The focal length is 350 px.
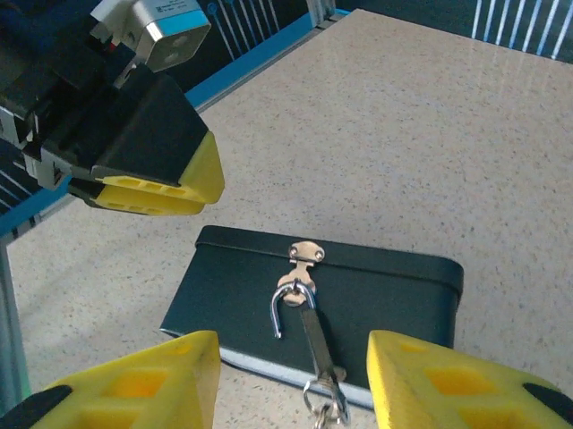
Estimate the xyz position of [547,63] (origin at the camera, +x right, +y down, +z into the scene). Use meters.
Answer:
(0.322, -0.192, 0.430)

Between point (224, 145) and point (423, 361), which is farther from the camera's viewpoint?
point (224, 145)

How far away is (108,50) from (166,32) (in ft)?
0.146

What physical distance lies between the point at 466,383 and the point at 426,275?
0.121 meters

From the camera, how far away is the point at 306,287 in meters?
0.196

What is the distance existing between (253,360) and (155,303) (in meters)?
0.225

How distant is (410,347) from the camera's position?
0.078 m

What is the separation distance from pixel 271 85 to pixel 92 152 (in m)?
0.455

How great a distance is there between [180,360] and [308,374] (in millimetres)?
118

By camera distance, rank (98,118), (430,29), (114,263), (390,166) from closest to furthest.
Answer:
(98,118), (390,166), (114,263), (430,29)

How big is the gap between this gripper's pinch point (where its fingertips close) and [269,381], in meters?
0.231

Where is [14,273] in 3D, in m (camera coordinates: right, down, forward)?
(-0.367, 0.075, 0.466)

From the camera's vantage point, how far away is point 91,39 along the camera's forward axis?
15.3cm

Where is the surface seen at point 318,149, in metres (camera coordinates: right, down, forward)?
(0.039, -0.087, 0.448)

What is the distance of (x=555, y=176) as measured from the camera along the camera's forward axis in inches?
13.34

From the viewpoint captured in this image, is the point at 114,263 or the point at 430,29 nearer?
the point at 114,263

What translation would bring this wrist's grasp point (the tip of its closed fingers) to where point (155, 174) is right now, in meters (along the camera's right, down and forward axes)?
(-0.063, -0.055, 0.070)

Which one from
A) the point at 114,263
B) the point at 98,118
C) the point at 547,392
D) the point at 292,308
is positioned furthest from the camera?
the point at 114,263

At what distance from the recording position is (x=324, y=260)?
205 mm

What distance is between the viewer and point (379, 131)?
43.8 cm

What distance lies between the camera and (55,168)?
15.9cm

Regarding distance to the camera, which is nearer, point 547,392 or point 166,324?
point 547,392

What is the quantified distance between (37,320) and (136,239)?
144 millimetres

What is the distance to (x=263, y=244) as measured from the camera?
0.225 meters

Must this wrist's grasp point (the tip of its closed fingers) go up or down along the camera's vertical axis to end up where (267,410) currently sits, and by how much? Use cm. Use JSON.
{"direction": "down", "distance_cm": 12.4}

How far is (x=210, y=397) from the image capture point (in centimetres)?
8.6

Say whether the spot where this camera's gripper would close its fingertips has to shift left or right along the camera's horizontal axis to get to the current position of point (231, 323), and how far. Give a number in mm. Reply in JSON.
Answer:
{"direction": "left", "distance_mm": 34}
